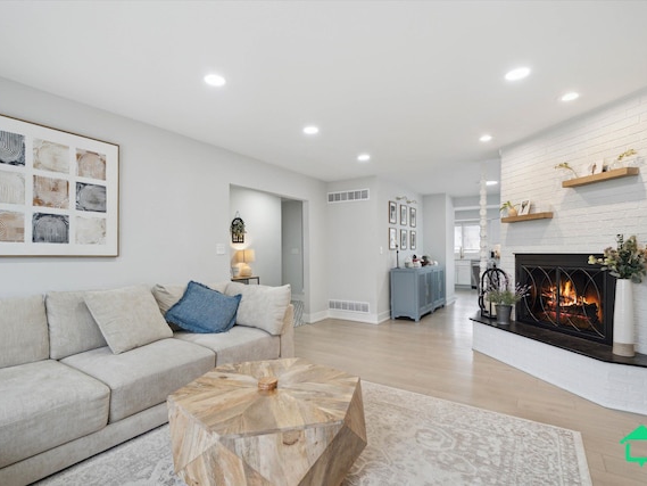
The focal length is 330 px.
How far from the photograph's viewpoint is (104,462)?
6.01ft

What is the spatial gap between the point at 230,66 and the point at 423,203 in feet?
20.9

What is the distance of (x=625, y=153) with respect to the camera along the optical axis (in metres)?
2.82

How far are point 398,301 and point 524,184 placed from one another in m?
2.79

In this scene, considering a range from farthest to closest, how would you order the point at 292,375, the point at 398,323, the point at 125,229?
the point at 398,323 > the point at 125,229 > the point at 292,375

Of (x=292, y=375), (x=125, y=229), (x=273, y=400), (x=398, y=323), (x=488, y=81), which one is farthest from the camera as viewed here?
(x=398, y=323)

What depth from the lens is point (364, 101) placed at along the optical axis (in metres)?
2.87

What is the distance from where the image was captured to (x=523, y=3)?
69.1 inches

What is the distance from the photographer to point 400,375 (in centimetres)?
323

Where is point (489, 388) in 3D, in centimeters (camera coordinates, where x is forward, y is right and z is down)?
(292, 143, 126)

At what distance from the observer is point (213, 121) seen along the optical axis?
10.5 ft

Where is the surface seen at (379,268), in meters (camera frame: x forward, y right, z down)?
(5.69, 0.94, 0.42)

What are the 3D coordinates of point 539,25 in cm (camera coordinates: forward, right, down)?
(192, 122, -123)

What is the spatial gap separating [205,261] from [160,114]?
1585 mm

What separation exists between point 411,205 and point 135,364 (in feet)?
19.9

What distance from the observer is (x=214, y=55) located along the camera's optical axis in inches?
84.5

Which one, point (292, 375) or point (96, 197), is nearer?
point (292, 375)

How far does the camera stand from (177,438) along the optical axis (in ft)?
5.01

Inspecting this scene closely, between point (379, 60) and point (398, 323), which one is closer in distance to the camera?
point (379, 60)

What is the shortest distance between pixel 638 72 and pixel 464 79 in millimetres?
1230

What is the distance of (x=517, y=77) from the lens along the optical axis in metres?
2.50

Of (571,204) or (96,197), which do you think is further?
(571,204)

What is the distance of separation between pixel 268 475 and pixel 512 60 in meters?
2.78
